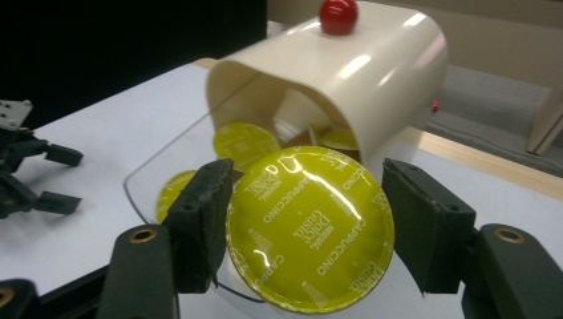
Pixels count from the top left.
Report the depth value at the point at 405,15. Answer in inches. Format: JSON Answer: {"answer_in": 8.8}
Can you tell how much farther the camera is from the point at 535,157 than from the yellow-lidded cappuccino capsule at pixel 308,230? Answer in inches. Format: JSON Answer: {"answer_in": 51.0}
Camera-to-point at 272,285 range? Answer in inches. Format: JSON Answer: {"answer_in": 3.2}
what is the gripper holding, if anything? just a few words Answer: a yellow-green cappuccino capsule
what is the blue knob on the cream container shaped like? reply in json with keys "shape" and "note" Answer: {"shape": "round ball", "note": "the knob is red, not blue"}
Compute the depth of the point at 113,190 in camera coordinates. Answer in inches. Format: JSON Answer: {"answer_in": 14.9}
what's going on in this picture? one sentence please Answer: a robot gripper is holding a coffee capsule with a yellow-green lid in front of an open cream container with more capsules, on a white table.
